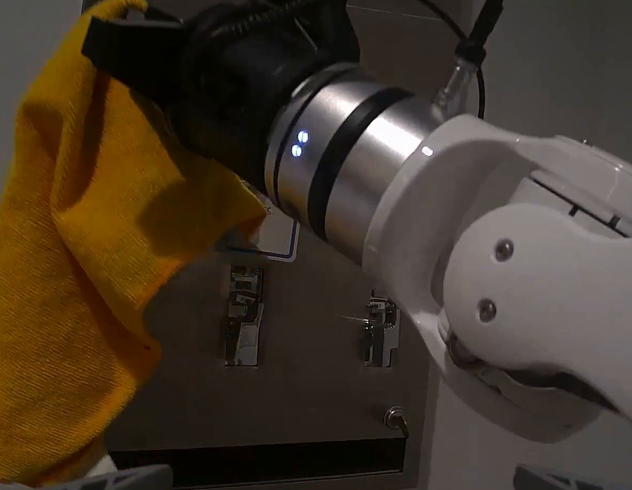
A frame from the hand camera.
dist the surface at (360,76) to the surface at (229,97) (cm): 5.7
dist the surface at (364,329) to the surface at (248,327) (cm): 10.3
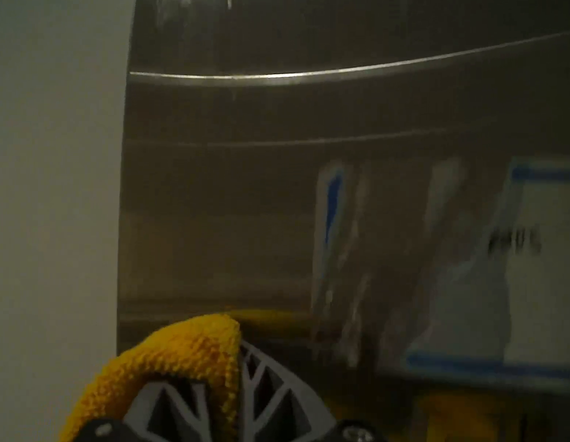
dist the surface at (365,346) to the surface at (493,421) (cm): 3.6
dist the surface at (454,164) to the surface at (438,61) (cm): 2.8
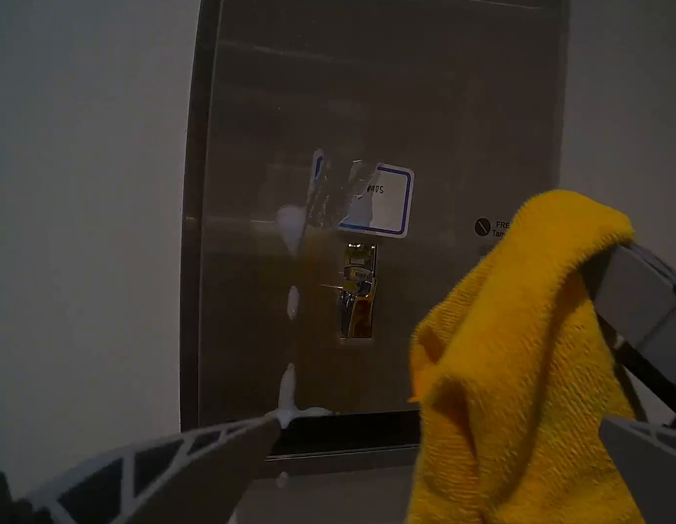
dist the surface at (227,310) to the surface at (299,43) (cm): 21.7
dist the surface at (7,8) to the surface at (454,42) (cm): 38.3
